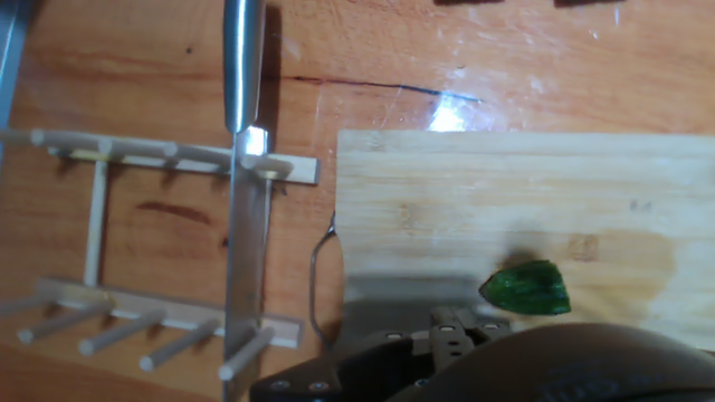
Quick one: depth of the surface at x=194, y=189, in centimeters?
40 centimeters.
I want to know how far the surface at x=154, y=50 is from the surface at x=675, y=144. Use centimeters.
40 centimeters.
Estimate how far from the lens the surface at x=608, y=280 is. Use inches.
14 inches.
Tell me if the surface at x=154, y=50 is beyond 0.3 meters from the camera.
Yep.
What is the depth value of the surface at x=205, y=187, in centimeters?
40 centimeters.
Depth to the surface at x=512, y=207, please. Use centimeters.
36 centimeters.
